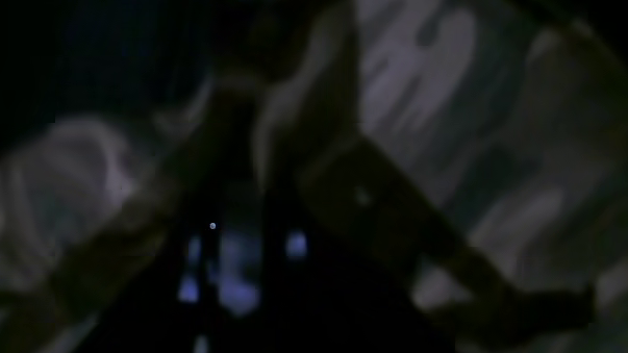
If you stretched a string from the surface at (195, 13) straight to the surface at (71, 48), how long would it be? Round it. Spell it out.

Four centimetres.

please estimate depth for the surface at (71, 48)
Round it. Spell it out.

Fifteen centimetres.

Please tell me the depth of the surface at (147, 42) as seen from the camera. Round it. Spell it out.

Sixteen centimetres.

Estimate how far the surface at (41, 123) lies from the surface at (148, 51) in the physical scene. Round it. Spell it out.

Four centimetres.

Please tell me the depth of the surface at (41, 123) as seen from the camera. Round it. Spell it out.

Fifteen centimetres.

